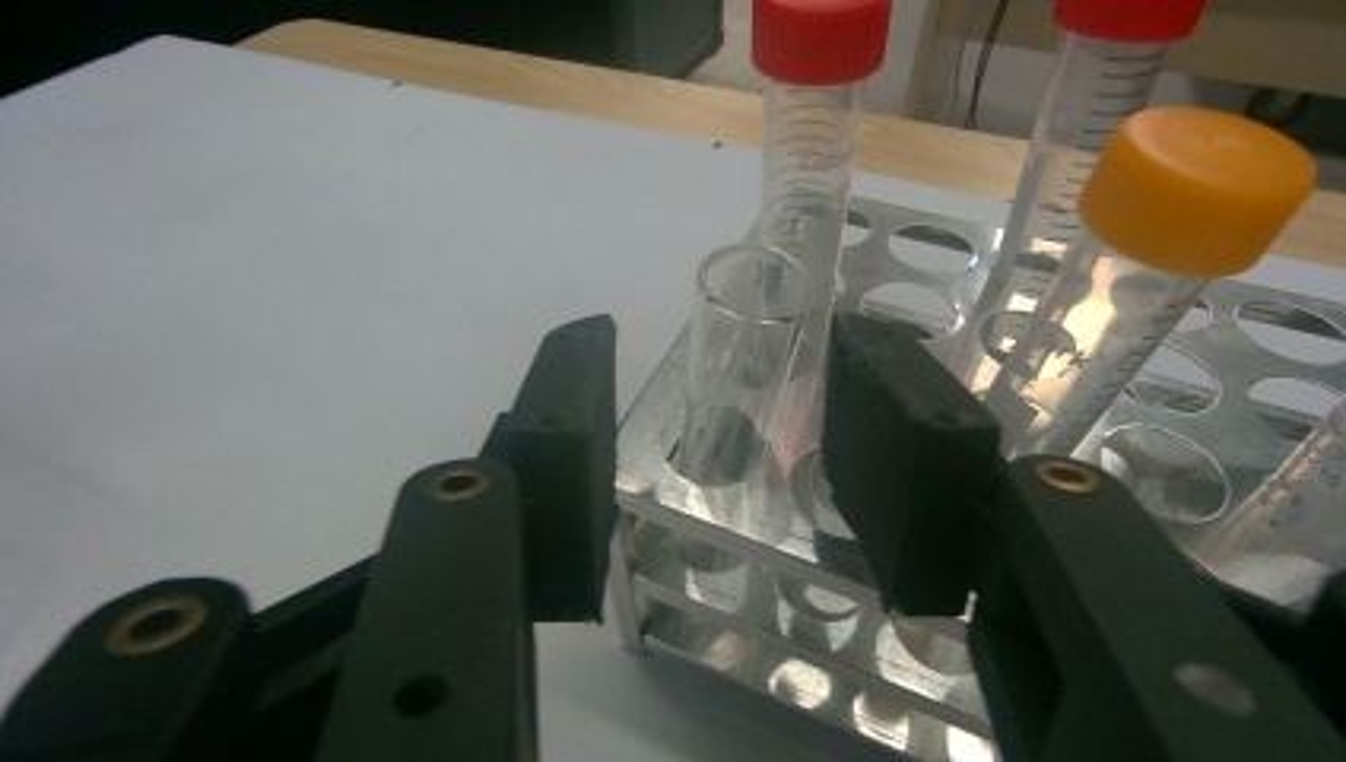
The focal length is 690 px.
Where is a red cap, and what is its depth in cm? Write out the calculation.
Pixel: (820, 39)
Opposite edges: (753, 42), (884, 42)
Size in the image = 884 - 753 = 131 px
Real size ≈ 2.0 cm
Distance = focal length * real size / size in the image = 690 * 2.0 / 131 = 10.5 cm
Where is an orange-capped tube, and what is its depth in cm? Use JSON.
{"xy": [1198, 185], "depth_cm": 7.5}
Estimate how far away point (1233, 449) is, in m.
0.11
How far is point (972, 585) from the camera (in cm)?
8.0
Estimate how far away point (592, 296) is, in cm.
26.2
